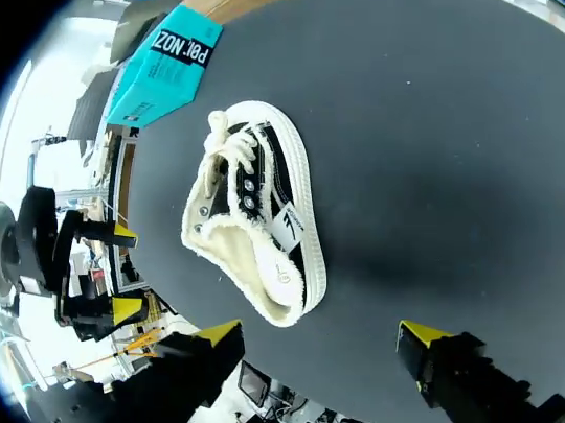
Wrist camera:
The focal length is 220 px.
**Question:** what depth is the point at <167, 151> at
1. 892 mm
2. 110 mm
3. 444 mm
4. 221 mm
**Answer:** 3

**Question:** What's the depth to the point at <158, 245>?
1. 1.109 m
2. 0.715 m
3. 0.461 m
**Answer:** 3

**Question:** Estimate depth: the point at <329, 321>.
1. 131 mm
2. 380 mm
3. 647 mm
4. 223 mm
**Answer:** 4

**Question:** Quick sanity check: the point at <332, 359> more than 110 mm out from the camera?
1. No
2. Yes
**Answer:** 2

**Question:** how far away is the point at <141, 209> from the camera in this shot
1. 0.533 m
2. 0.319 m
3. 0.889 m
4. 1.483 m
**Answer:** 1

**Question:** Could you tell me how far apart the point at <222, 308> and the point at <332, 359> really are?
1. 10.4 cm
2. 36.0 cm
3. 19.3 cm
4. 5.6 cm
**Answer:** 3

